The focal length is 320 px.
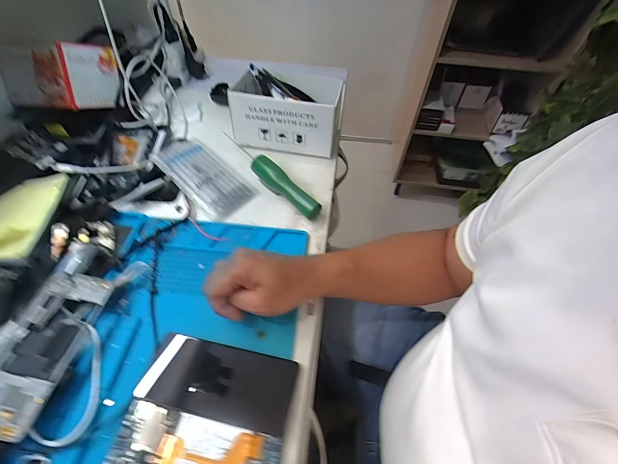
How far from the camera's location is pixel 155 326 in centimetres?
38.5

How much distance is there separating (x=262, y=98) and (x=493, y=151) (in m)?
1.031

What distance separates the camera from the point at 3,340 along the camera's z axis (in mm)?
355

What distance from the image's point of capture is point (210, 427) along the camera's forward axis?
1.050 feet

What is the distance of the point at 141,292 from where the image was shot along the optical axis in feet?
1.344

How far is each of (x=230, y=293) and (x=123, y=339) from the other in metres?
0.145

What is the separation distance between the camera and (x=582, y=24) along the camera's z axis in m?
0.904

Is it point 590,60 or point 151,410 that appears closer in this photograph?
point 151,410

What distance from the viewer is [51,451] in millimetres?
304

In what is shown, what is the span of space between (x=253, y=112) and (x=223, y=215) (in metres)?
0.181

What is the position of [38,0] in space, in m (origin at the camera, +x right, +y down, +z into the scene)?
(-0.432, -0.370, 0.516)

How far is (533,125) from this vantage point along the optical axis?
1.042m

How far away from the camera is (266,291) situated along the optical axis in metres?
0.341

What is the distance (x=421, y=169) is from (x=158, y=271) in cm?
126.5

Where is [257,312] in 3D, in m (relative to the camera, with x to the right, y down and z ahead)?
(-0.055, 0.086, 0.345)

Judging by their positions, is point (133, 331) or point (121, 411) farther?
point (133, 331)

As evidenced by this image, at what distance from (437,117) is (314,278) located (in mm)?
1011

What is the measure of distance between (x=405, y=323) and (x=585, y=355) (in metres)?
0.354

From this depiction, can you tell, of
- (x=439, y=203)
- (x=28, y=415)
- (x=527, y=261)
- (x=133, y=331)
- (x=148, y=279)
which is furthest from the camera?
(x=439, y=203)

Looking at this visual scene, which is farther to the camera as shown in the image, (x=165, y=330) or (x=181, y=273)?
(x=181, y=273)

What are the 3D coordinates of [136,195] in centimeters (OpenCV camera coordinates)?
(-26.1, -5.5, 48.9)

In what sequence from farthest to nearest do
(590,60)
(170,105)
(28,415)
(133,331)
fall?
(590,60)
(170,105)
(133,331)
(28,415)

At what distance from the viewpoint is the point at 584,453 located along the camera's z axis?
0.182 meters
